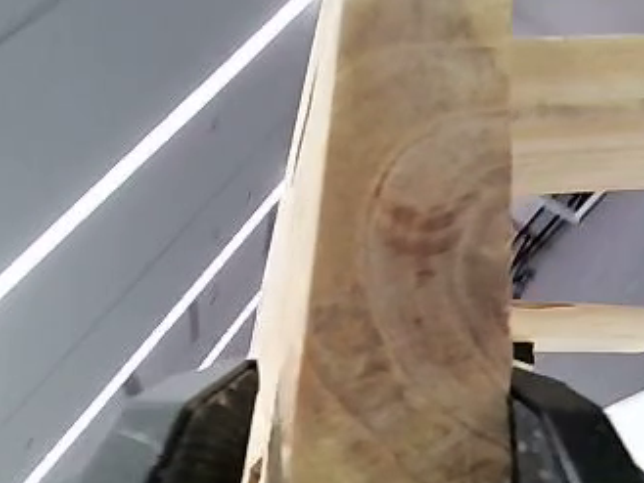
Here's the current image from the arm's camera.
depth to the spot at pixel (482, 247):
8.8 cm.
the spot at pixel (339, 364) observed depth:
8.0 cm.
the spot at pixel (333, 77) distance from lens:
10.2 cm.
